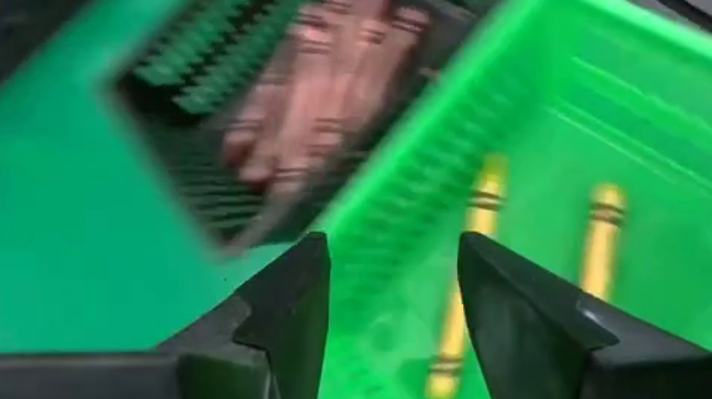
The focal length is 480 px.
I need to know whether the yellow crayon seen at (487, 198) is less than 2in from the hand's fingertips. Reply YES or NO.
Answer: NO
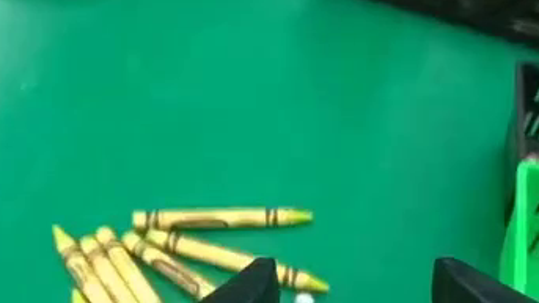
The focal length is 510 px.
I need to know whether the yellow crayon seen at (172, 242) is less than 20in from the hand's fingertips. Reply YES or NO.
Answer: YES
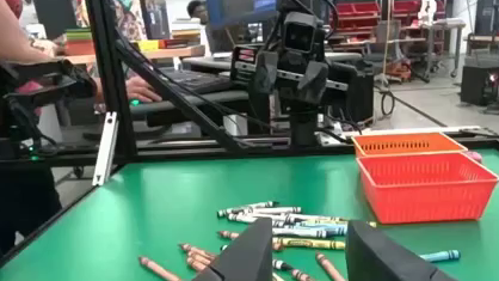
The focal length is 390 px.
I need to know whether the red tray seen at (423, 187) is less than 7.7in from the hand's fingertips. Reply YES or NO.
Answer: NO
